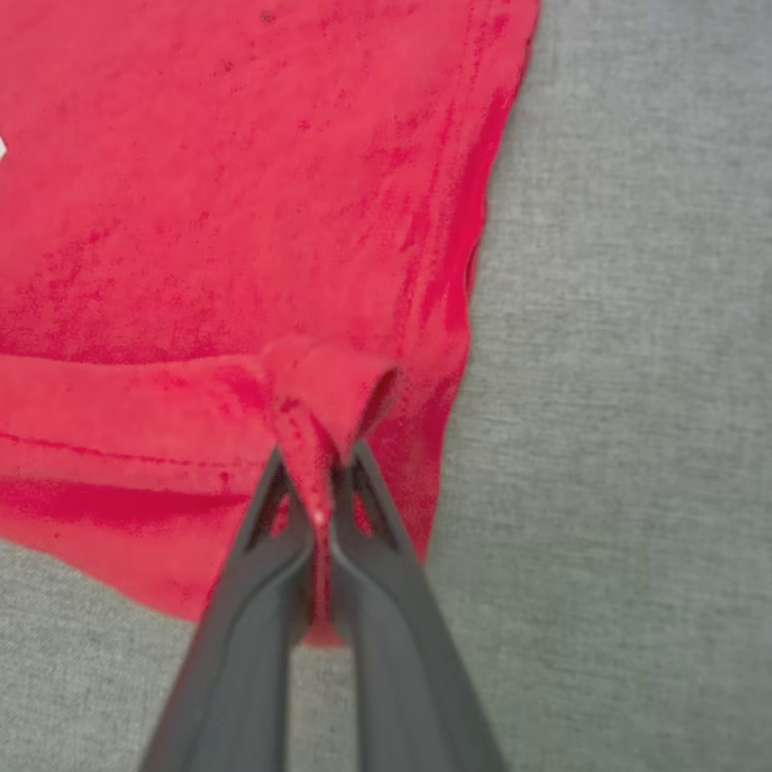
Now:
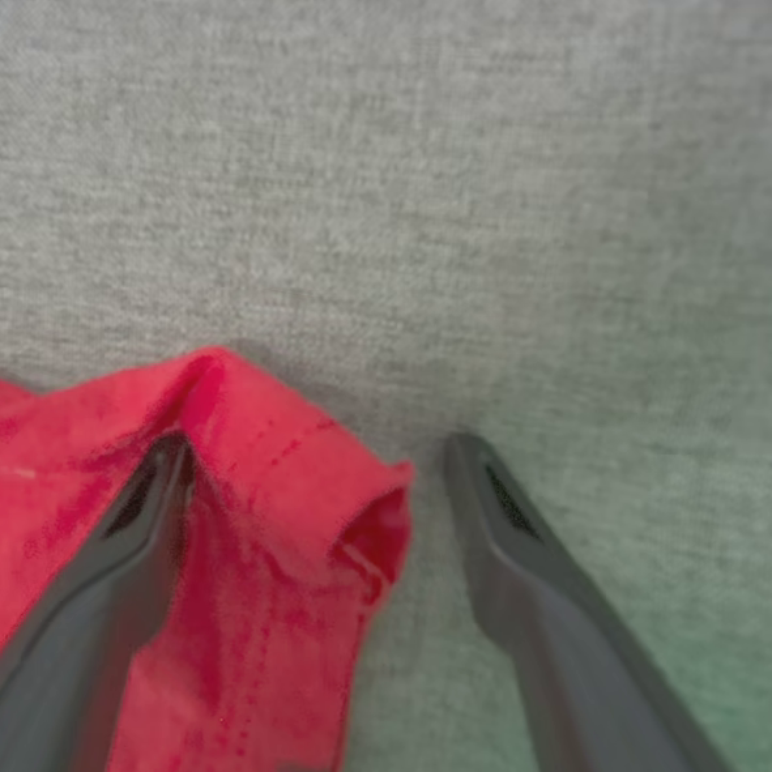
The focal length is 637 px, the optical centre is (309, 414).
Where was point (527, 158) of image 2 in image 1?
out of view
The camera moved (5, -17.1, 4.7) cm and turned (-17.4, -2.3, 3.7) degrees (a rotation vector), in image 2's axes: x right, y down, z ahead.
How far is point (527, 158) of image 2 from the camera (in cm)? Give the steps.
Same point in image 1: out of view, so can't triangulate
Depth: about 7.8 cm
